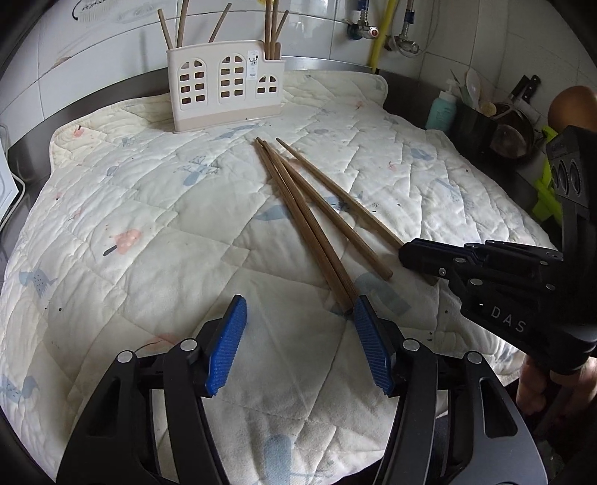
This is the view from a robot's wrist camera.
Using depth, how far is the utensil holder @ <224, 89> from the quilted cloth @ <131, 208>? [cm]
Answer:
It's about 24 cm.
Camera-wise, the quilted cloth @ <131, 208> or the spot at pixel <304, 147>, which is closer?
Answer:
The quilted cloth @ <131, 208>, by the look of it.
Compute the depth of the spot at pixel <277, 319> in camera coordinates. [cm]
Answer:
The depth is 12 cm.
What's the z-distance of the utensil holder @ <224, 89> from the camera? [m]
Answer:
Depth: 0.28 m.
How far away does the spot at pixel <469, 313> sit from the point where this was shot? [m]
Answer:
0.09 m from the camera.
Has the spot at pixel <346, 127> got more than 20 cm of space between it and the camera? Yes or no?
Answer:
Yes.
